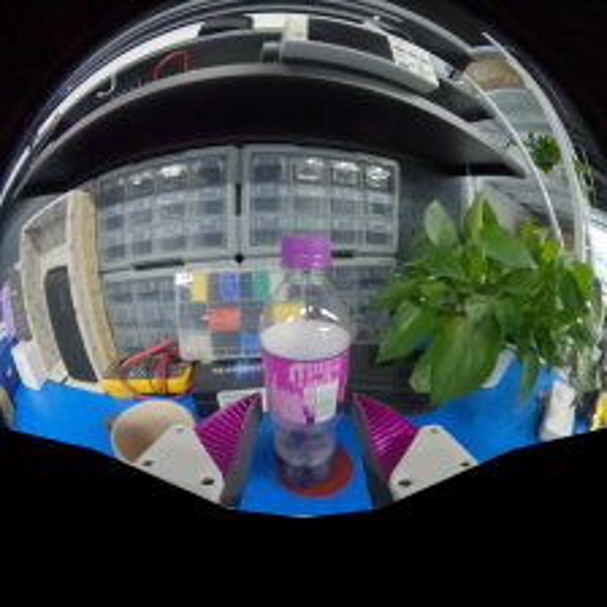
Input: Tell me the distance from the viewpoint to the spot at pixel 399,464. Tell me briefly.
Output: Approximately 7.1 cm.
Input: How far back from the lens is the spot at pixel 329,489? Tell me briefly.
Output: It's about 18.8 cm away.
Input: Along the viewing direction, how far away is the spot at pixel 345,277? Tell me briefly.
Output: Somewhere near 41.2 cm.
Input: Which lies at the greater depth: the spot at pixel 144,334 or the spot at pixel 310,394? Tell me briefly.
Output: It would be the spot at pixel 144,334.
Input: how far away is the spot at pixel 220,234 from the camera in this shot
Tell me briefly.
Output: Maybe 34.1 cm.
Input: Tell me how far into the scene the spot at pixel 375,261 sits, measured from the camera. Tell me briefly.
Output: It's roughly 41.1 cm from the lens.
